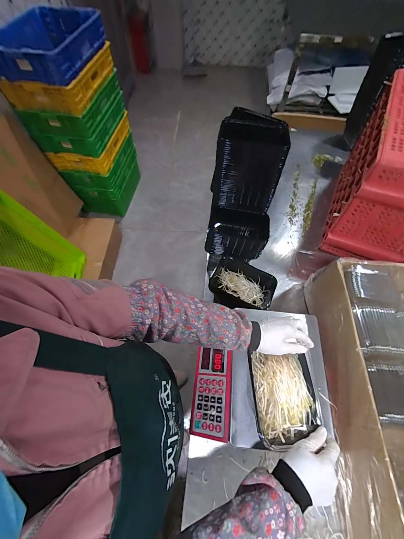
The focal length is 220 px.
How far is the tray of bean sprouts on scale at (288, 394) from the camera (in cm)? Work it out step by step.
Edges: (278, 356), (292, 445)
Physical size ≈ 18.1 cm
Size in pixels = sqrt((292 - 278)^2 + (445 - 356)^2) = 90 px
Depth = focal length * physical size / size in pixels = 220 * 18.1 / 90 = 44.2 cm
